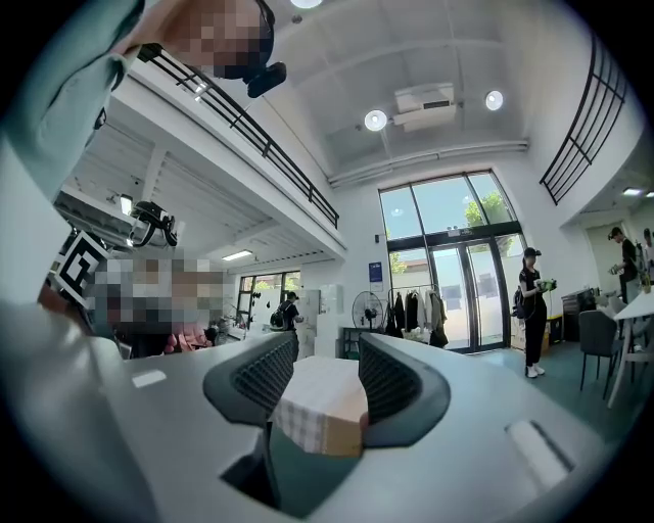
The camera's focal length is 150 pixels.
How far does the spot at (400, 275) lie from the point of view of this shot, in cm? Around 336 cm.
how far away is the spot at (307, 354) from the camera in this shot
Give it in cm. Around 310 cm.
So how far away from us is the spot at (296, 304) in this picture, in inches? Around 142 in.
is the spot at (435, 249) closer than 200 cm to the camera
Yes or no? No.
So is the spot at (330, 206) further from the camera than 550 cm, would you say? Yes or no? No.
